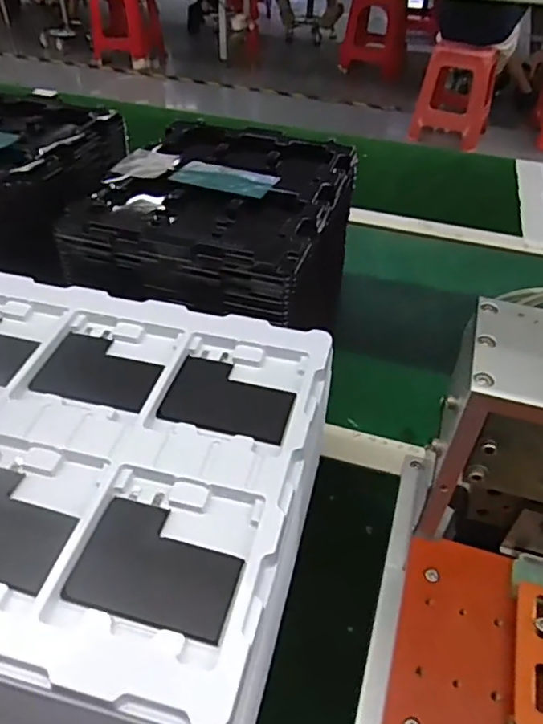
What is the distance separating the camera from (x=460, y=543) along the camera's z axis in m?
0.365

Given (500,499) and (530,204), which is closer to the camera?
(500,499)

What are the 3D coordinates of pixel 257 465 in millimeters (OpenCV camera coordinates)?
(-9, 65, 355)

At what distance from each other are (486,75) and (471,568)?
271.8 cm

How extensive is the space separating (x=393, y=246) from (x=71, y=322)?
554 millimetres

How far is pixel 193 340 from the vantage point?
439mm

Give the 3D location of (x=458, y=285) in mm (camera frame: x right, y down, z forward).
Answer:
(257, -106, 780)

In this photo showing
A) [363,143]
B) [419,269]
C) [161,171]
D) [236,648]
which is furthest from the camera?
[363,143]

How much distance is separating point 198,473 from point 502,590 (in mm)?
196

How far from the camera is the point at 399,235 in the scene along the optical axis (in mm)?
870

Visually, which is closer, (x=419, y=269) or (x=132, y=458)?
(x=132, y=458)

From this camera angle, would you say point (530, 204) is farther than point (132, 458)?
Yes

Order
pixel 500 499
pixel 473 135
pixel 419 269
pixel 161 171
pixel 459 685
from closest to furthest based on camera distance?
pixel 459 685, pixel 500 499, pixel 161 171, pixel 419 269, pixel 473 135

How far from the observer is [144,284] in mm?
493

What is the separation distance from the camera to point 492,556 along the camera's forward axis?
355mm

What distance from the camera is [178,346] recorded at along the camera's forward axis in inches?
17.13

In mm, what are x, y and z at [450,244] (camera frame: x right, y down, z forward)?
(260, -171, 826)

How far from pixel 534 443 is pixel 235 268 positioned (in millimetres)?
264

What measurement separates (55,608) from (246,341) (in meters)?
0.223

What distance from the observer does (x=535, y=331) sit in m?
0.309

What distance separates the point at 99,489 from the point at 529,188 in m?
0.883

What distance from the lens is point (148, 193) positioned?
1.761 ft

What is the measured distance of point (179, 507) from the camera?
0.342 m
